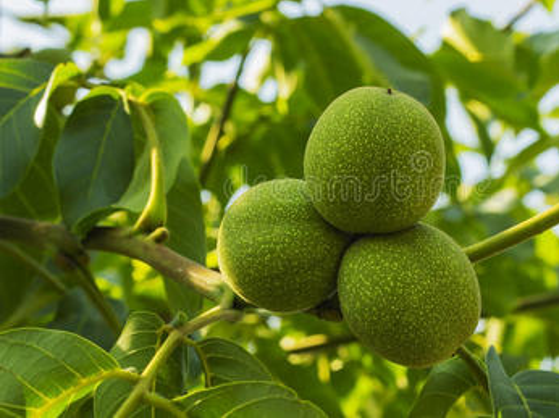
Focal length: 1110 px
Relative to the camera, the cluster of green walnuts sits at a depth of 35 cm.
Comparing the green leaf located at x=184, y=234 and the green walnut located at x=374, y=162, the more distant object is the green leaf.
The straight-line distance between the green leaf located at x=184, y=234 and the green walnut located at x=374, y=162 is 10 cm.
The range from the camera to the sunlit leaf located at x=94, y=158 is 41 cm.
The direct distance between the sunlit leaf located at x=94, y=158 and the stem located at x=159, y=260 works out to 7 cm.
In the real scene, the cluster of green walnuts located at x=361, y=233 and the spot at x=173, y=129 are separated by 9 cm, point to point.
